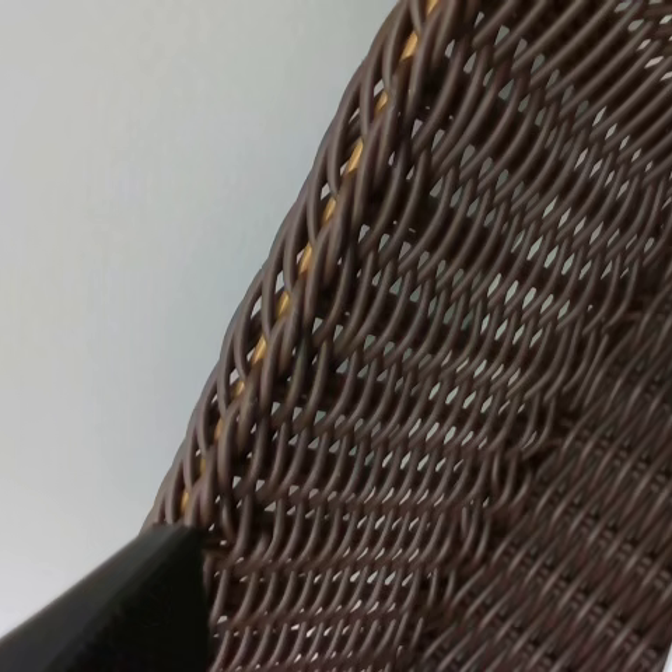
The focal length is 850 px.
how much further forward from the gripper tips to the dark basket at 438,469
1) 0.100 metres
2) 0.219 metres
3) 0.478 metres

1)

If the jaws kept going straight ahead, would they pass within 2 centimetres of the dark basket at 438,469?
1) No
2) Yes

1)

